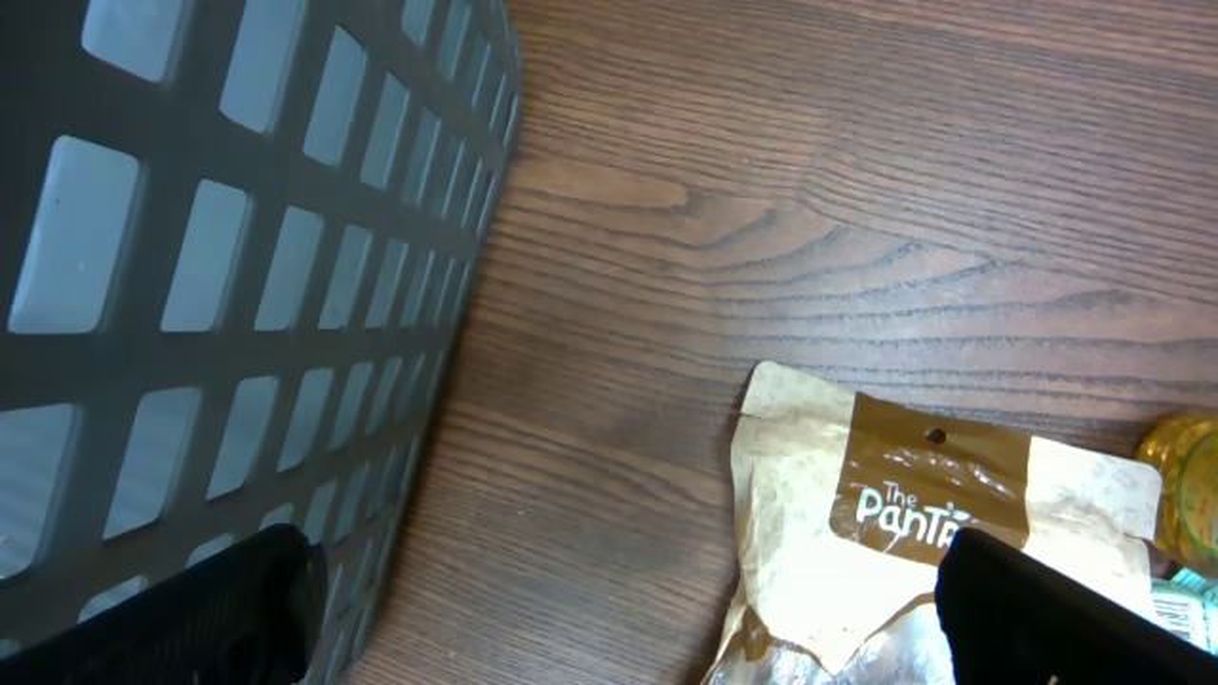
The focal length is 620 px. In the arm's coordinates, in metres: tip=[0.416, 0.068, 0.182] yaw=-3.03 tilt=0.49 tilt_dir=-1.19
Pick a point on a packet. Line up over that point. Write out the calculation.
Packet: pixel (864, 476)
Where the gripper would land: (666, 426)
Error right in the image ≈ 0.079 m
Error up in the image ≈ -0.014 m
Image right, in the arm's axes = (cos(yaw), sin(yaw)) = (cos(-3.03), sin(-3.03)) = (-0.994, -0.111)
Image up, in the arm's axes = (-sin(yaw), cos(yaw)) = (0.111, -0.994)
Move = error right × image right + error up × image up = 0.079 × (-0.994, -0.111) + (-0.014) × (0.111, -0.994) = (-0.080, 0.005) m
New position = tip + move = (0.416, 0.068) + (-0.080, 0.005) = (0.336, 0.073) m
Length of the move = √((-0.080)² + 0.005²) = 0.080 m
Lined up before moving (within 0.02 m)? 0.080 ≥ 0.02, so no
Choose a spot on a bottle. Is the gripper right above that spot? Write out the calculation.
Bottle: pixel (1177, 448)
Where the gripper would land: (666, 426)
Error right in the image ≈ 0.193 m
Error up in the image ≈ -0.001 m
Image right, in the arm's axes = (cos(yaw), sin(yaw)) = (cos(-3.03), sin(-3.03)) = (-0.994, -0.111)
Image up, in the arm's axes = (-sin(yaw), cos(yaw)) = (0.111, -0.994)
Move = error right × image right + error up × image up = 0.193 × (-0.994, -0.111) + (-0.001) × (0.111, -0.994) = (-0.192, -0.020) m
New position = tip + move = (0.416, 0.068) + (-0.192, -0.020) = (0.224, 0.048) m
Length of the move = √((-0.192)² + (-0.020)²) = 0.193 m
Lined up (within 0.02 m)? 0.193 ≥ 0.02, so no
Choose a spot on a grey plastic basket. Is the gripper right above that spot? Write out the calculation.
Grey plastic basket: pixel (259, 143)
Where the gripper would land: (666, 426)
Error right in the image ≈ -0.075 m
Error up in the image ≈ 0.075 m
Image right, in the arm's axes = (cos(yaw), sin(yaw)) = (cos(-3.03), sin(-3.03)) = (-0.994, -0.111)
Image up, in the arm's axes = (-sin(yaw), cos(yaw)) = (0.111, -0.994)
Move = error right × image right + error up × image up = -0.075 × (-0.994, -0.111) + 0.075 × (0.111, -0.994) = (0.083, -0.066) m
New position = tip + move = (0.416, 0.068) + (0.083, -0.066) = (0.499, 0.002) m
Length of the move = √(0.083² + (-0.066)²) = 0.106 m
Lined up (within 0.02 m)? 0.106 ≥ 0.02, so no
